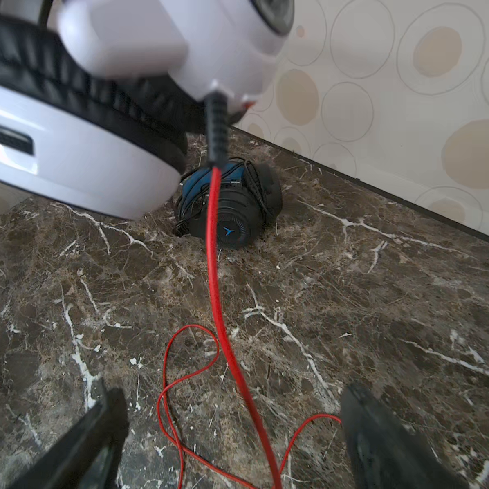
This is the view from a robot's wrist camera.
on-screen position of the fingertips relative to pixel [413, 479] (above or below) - Above.
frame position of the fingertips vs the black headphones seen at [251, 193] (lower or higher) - Lower.
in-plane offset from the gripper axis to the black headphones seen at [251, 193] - Right: 29 mm / down: 44 mm.
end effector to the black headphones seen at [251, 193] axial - 359 mm.
